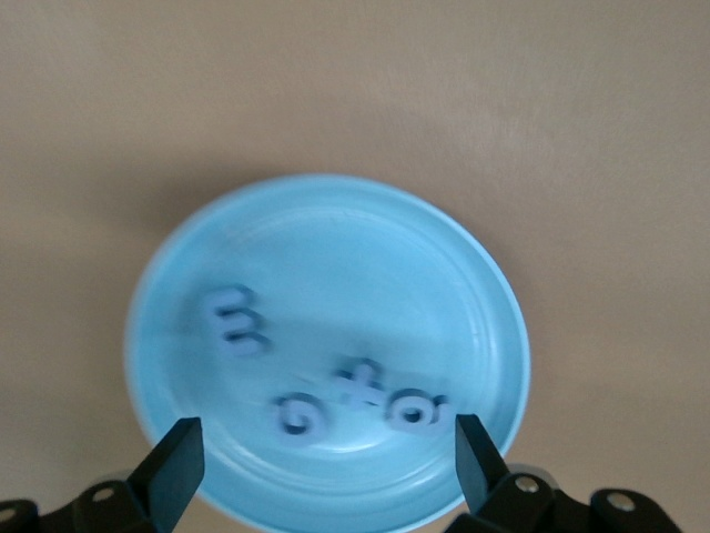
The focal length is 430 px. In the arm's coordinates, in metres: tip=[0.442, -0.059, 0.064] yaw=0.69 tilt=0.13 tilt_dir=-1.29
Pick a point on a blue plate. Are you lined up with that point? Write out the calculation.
Blue plate: at (318, 315)
Where the gripper would land: (342, 352)
Error right in the image: about -0.012 m
Error up in the image: about 0.020 m
Image right, in the arm's axes = (cos(yaw), sin(yaw)) = (cos(0.69), sin(0.69)) = (0.771, 0.637)
Image up, in the arm's axes = (-sin(yaw), cos(yaw)) = (-0.637, 0.771)
Move = error right * image right + error up * image up = -0.012 * (0.771, 0.637) + 0.020 * (-0.637, 0.771) = (-0.022, 0.008) m
Goal = tip + move = (0.442, -0.059) + (-0.022, 0.008) = (0.420, -0.051) m
Length of the move = sqrt((-0.022)^2 + 0.008^2) = 0.023 m
Lined up (within 0.02 m)? 0.023 >= 0.02, so no
